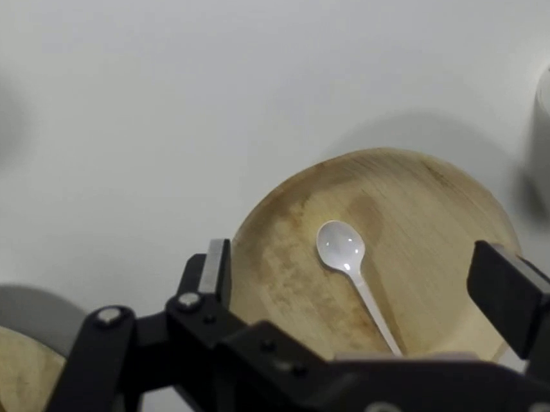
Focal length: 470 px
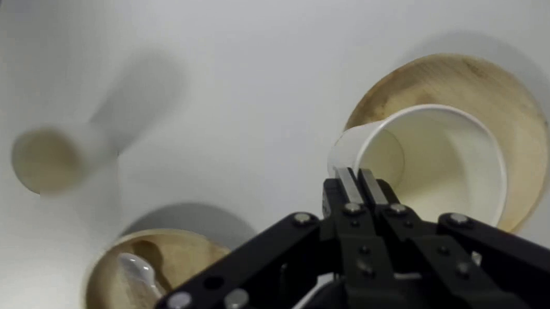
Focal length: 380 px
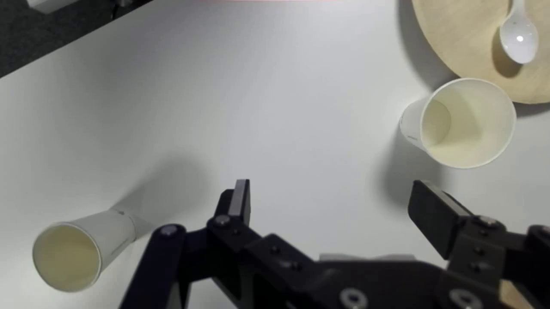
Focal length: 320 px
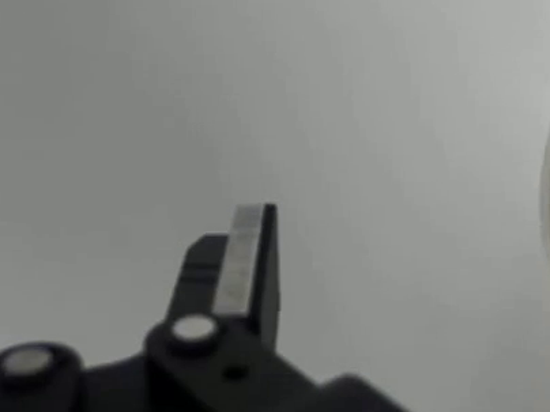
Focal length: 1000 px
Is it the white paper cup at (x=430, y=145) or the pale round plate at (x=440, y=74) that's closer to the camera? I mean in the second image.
The white paper cup.
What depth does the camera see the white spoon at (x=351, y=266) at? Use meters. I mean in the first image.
0.403 m.
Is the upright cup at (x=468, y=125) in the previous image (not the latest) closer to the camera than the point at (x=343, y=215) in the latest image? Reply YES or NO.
NO.
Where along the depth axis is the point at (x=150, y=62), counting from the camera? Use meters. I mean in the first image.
0.370 m.
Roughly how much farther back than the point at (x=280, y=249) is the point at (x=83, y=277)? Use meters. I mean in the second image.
0.398 m.
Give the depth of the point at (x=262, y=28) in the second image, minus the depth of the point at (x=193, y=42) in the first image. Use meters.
0.082 m.
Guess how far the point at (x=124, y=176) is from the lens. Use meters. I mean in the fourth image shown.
0.289 m.
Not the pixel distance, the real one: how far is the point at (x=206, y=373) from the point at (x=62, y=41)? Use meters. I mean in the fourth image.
0.191 m.
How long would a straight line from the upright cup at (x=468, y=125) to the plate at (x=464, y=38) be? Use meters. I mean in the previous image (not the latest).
0.096 m.
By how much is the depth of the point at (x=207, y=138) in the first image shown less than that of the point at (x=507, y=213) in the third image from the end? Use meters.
0.079 m.
